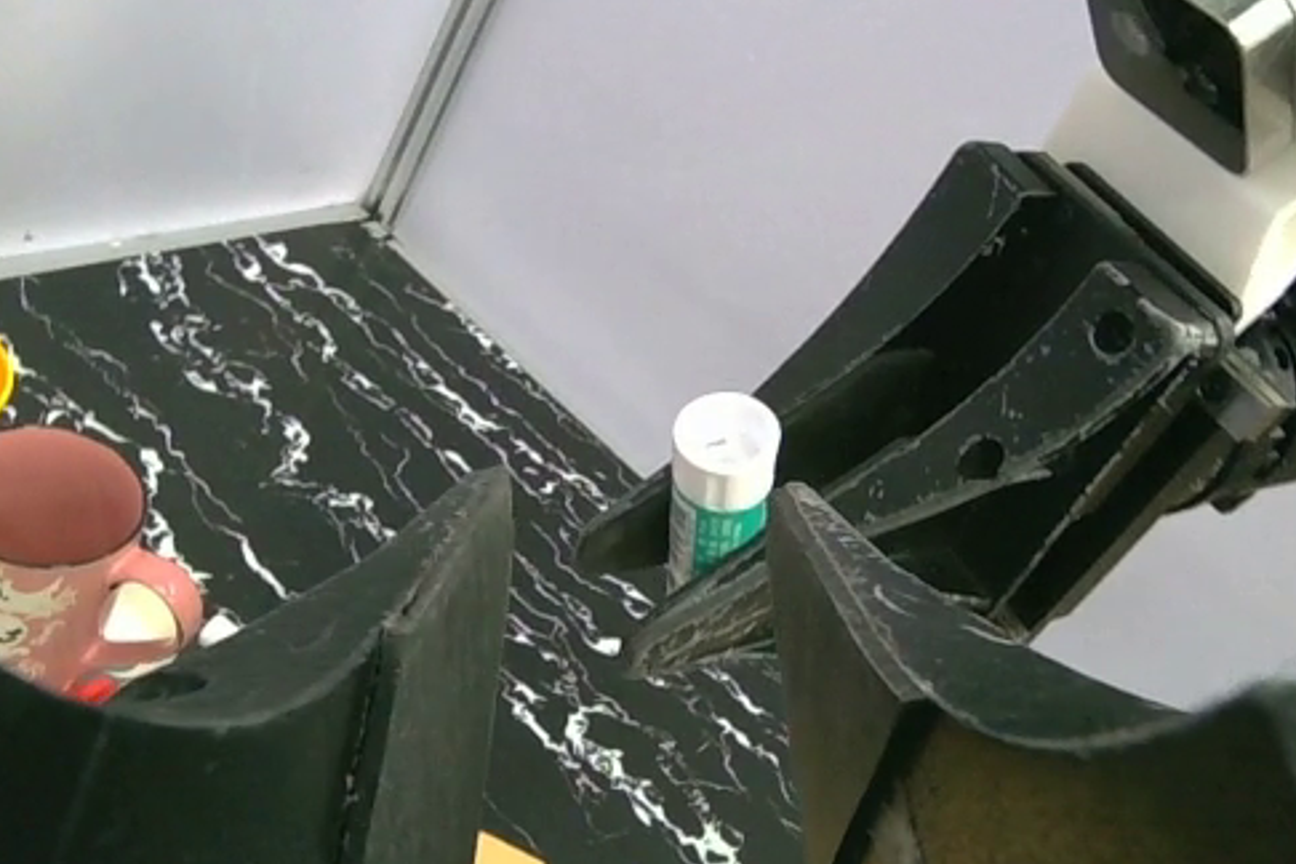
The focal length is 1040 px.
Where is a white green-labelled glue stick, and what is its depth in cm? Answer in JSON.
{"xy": [726, 433], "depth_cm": 19.4}
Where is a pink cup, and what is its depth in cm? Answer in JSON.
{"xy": [28, 548], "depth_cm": 45.5}
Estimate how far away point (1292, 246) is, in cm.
18.9
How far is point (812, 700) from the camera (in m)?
0.115
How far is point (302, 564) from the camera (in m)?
0.665
